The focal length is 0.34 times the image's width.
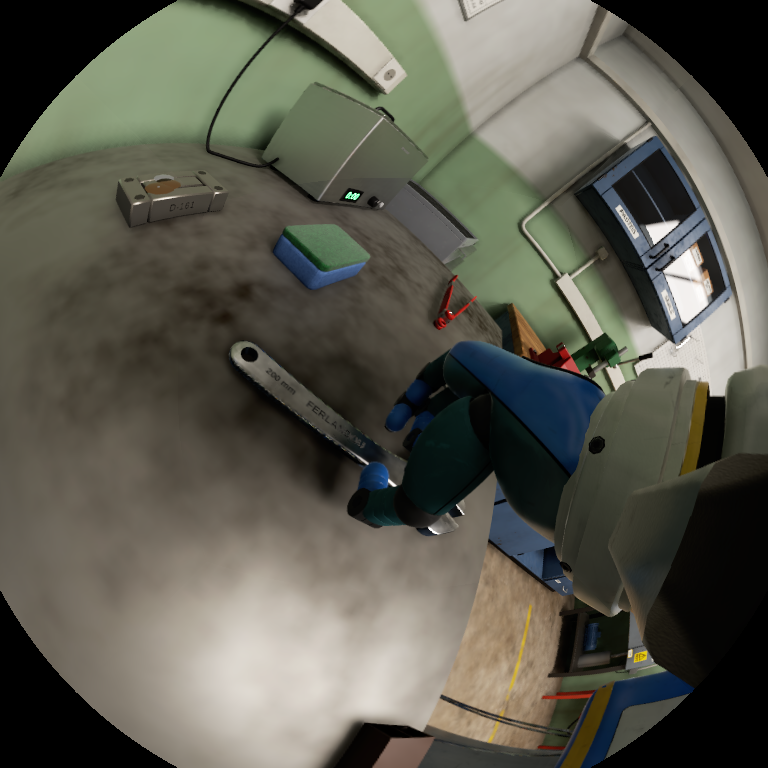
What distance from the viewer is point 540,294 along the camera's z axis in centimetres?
122.2

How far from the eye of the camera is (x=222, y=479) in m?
0.109

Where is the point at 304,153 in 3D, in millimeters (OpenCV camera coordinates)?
(-128, -370, 293)

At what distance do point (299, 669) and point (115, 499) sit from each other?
0.401 feet

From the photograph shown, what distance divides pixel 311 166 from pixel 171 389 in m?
0.397

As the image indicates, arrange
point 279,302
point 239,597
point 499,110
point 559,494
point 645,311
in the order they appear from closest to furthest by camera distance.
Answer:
1. point 559,494
2. point 239,597
3. point 279,302
4. point 499,110
5. point 645,311

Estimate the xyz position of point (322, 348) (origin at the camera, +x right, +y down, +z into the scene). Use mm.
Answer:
(-49, -28, 203)

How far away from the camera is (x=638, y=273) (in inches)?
30.41

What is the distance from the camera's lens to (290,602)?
9.4 centimetres

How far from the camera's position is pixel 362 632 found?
4.06 inches

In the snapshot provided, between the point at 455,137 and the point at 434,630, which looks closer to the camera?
the point at 434,630

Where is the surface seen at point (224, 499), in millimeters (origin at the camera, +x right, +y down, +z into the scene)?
(-79, 57, 105)

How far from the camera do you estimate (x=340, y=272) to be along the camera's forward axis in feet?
0.802

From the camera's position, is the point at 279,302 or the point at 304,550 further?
the point at 279,302

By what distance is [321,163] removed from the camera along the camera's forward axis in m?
0.297

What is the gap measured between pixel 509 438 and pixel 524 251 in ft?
4.870

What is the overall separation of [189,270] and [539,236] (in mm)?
1502

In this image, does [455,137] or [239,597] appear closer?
[239,597]

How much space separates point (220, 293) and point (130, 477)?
0.140 metres

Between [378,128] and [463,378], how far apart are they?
1.293 feet

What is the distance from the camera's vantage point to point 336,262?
222 mm

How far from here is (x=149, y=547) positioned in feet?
0.220

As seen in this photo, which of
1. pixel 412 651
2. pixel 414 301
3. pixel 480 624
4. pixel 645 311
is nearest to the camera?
pixel 412 651
